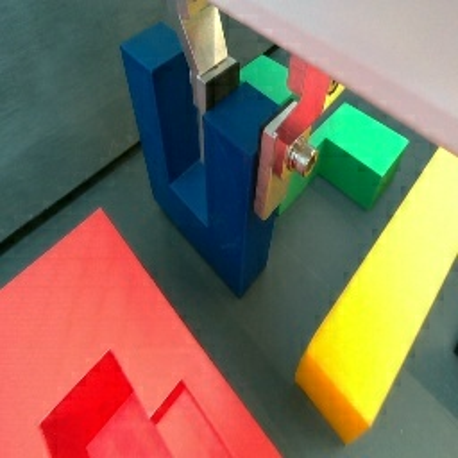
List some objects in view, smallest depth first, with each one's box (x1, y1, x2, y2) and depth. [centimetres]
red board with cutouts: [0, 211, 279, 458]; 12.6 cm
yellow rectangular block: [295, 148, 458, 444]; 13.8 cm
green block: [310, 104, 408, 209]; 21.6 cm
green block: [277, 168, 317, 215]; 23.1 cm
green block: [240, 55, 292, 106]; 27.9 cm

